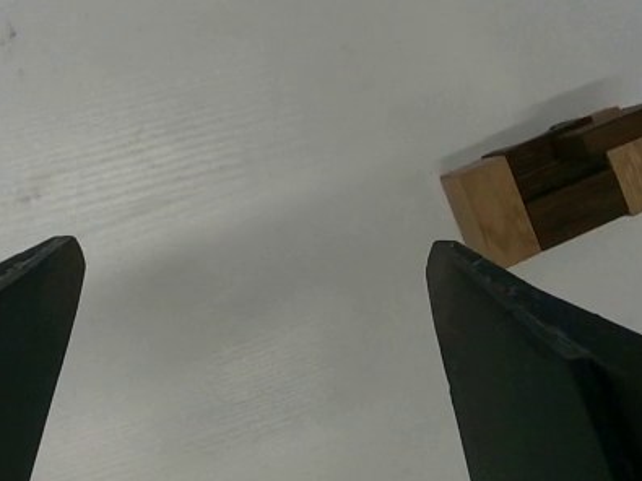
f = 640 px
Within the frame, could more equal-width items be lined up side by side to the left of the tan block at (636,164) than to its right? Yes.
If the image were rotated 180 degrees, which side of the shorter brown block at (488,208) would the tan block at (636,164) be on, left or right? Left.
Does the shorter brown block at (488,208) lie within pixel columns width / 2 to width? Yes.
